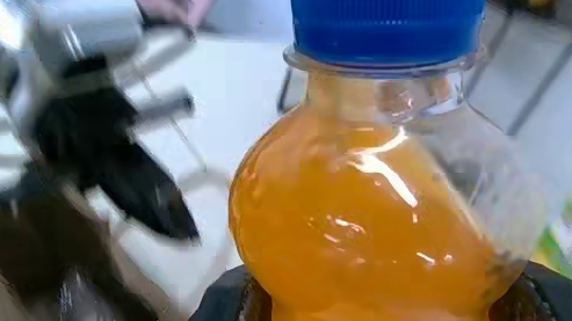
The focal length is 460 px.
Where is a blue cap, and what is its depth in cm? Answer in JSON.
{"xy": [368, 7], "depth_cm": 6.0}
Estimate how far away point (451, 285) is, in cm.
7.3
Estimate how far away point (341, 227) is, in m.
0.07
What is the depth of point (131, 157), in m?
0.24
